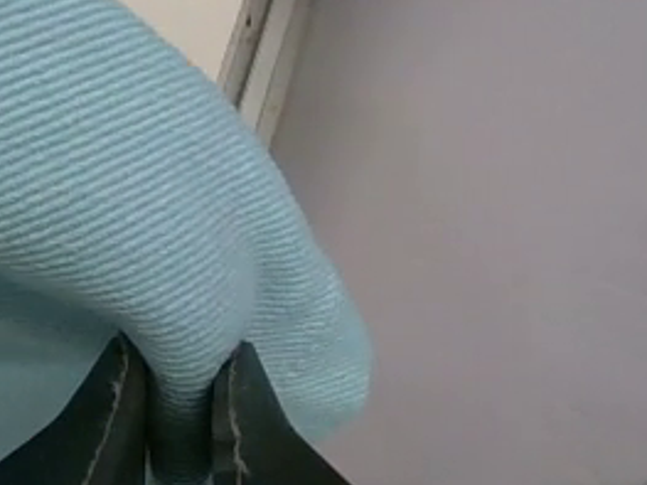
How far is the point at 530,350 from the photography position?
0.268 meters

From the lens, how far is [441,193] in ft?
1.060

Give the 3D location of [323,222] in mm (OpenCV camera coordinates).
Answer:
(-1, -8, 376)

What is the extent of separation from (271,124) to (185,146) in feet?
0.892

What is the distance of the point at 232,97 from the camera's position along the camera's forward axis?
39.6 cm

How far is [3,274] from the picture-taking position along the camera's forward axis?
0.464ft

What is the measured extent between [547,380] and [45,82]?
17.1 cm

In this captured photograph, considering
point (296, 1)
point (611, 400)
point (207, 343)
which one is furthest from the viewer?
point (296, 1)

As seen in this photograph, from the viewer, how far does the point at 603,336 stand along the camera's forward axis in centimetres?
25.0

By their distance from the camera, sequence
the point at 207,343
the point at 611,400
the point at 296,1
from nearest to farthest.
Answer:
the point at 207,343, the point at 611,400, the point at 296,1

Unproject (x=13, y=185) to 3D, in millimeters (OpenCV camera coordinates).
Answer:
(-43, -8, 131)

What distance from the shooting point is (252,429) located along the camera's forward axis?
0.104 metres

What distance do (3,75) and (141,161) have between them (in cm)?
2.3

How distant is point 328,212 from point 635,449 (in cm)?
17.1

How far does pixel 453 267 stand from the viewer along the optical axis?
0.306 meters

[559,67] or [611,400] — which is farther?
[559,67]

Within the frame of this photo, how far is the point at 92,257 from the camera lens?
5.42 inches

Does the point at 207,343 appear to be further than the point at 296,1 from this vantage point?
No

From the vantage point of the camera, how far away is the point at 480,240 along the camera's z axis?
11.80 inches

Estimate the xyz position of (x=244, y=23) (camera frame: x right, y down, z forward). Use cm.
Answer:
(-3.3, -9.1, 40.0)

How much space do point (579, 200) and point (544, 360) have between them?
0.045 meters

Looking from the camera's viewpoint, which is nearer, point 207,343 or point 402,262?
point 207,343

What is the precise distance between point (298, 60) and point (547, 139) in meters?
0.164
